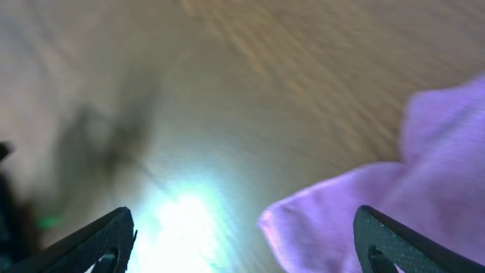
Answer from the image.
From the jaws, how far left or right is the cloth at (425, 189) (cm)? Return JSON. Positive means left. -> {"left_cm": -17.1}
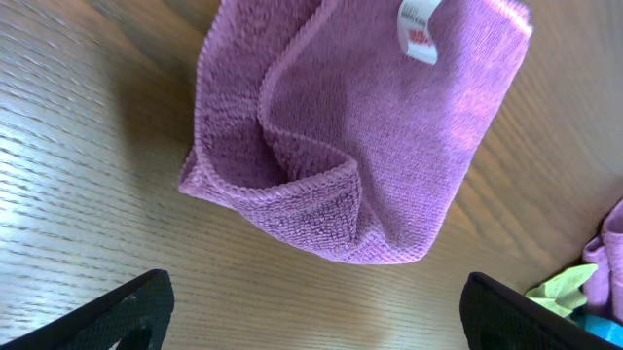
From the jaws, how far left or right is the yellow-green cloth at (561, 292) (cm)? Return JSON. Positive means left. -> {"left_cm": -31.2}
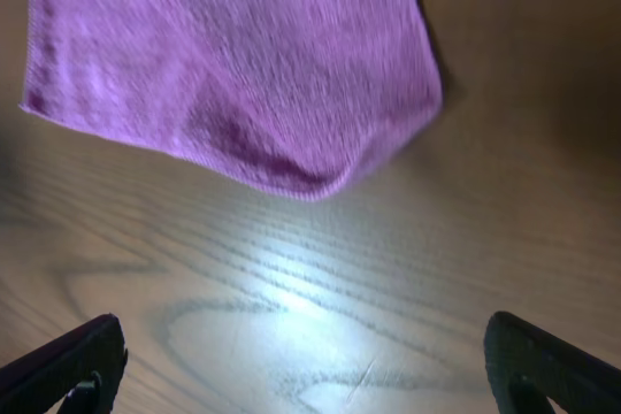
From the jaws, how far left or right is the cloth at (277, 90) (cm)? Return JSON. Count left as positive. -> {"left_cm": 1.1}
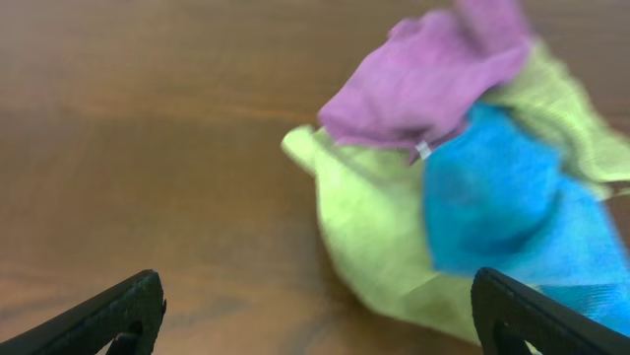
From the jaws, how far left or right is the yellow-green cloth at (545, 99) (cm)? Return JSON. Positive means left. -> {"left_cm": -16.7}
